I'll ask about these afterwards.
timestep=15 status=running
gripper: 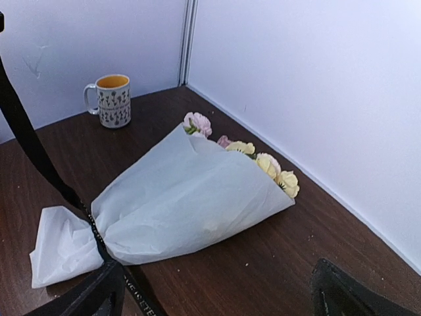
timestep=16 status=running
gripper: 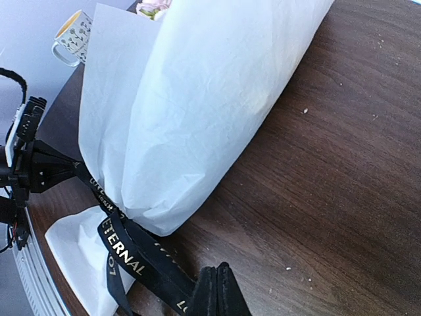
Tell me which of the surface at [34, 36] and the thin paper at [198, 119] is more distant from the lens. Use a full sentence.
Of the surface at [34, 36] and the thin paper at [198, 119], the more remote from the camera is the surface at [34, 36].
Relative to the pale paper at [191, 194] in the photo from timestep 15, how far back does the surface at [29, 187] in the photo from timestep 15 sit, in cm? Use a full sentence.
From the viewpoint, the surface at [29, 187] in the photo from timestep 15 is farther than the pale paper at [191, 194] in the photo from timestep 15 by approximately 7.4 centimetres.
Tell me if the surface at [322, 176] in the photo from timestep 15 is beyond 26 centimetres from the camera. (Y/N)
Y
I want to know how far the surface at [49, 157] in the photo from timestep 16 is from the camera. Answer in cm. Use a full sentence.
Relative to the camera, the surface at [49, 157] in the photo from timestep 16 sits at a depth of 24.7 centimetres.
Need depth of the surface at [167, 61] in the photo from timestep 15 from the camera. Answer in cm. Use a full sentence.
Measured from the camera, the surface at [167, 61] in the photo from timestep 15 is 74.0 centimetres away.
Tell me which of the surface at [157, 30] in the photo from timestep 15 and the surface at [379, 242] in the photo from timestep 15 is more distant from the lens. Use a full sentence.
In terms of distance to the camera, between the surface at [157, 30] in the photo from timestep 15 and the surface at [379, 242] in the photo from timestep 15 the larger belongs to the surface at [157, 30] in the photo from timestep 15.
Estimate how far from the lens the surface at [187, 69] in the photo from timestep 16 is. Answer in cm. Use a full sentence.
The distance from the camera to the surface at [187, 69] in the photo from timestep 16 is 15.2 centimetres.
